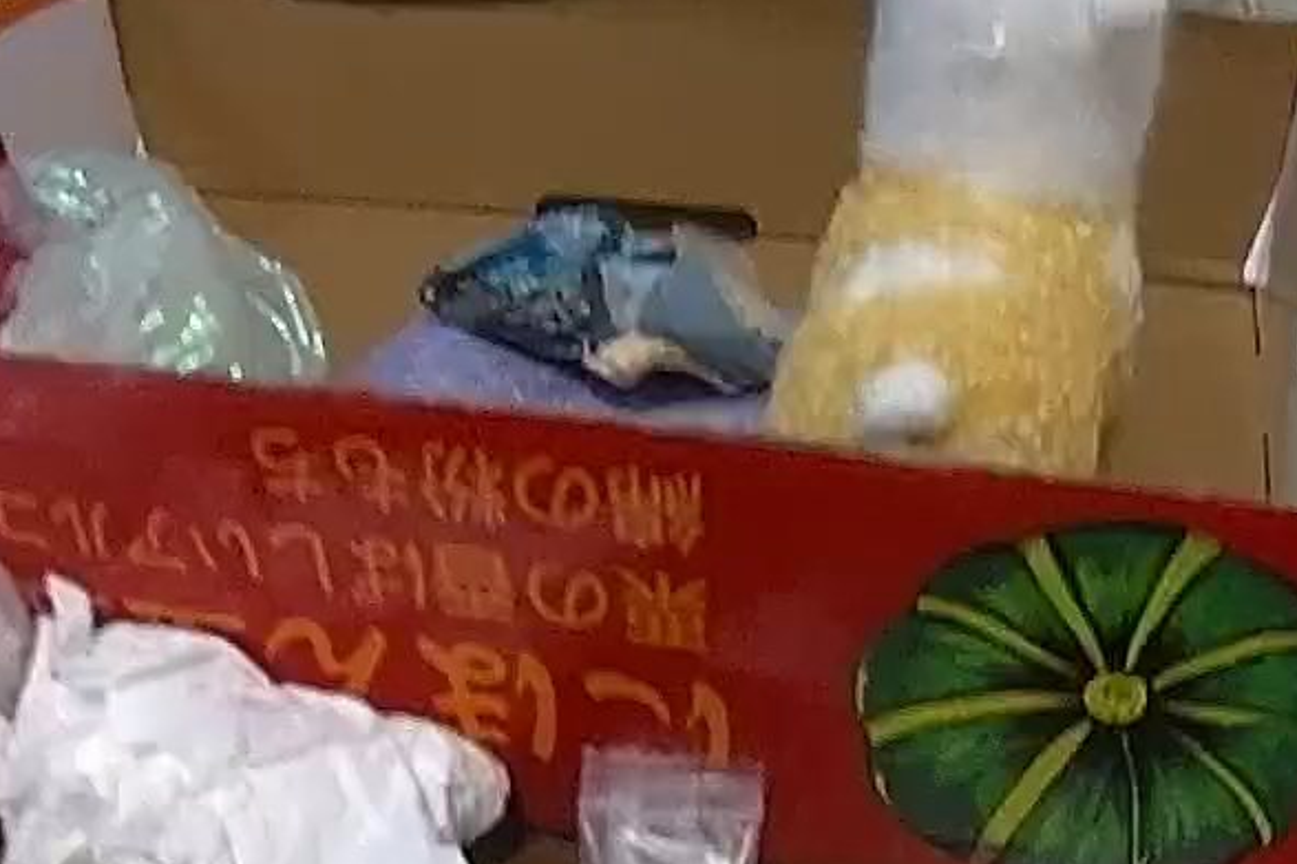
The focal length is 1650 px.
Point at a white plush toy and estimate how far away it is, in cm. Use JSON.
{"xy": [968, 323], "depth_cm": 25.5}
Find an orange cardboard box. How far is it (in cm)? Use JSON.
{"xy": [1141, 692], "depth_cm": 19.7}
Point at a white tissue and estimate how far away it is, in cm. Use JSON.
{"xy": [206, 820], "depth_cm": 18.9}
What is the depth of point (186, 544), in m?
0.21
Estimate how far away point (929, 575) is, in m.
0.19
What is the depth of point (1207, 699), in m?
0.20
